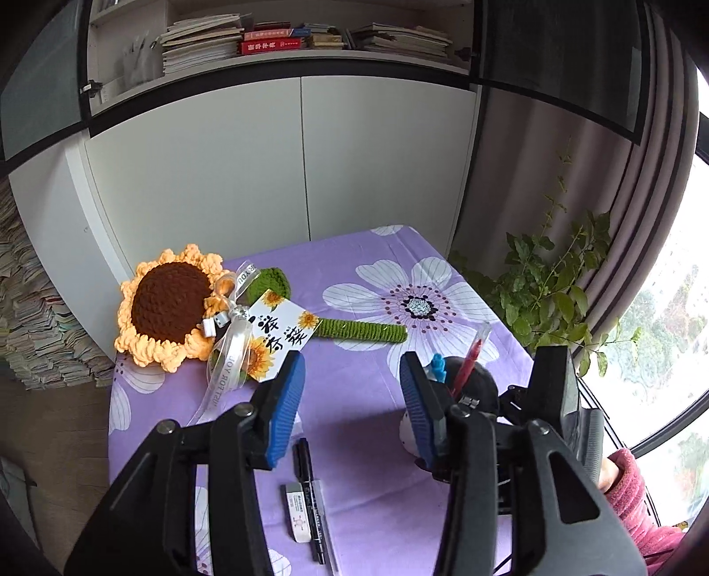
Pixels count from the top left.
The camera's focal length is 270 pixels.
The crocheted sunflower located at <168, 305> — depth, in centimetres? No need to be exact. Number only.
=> 28
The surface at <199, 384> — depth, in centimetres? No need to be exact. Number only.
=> 28
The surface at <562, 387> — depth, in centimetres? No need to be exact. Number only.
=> 13
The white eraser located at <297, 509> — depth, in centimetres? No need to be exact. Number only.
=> 19
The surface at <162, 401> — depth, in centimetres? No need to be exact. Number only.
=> 26
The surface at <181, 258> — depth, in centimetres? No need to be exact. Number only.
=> 37
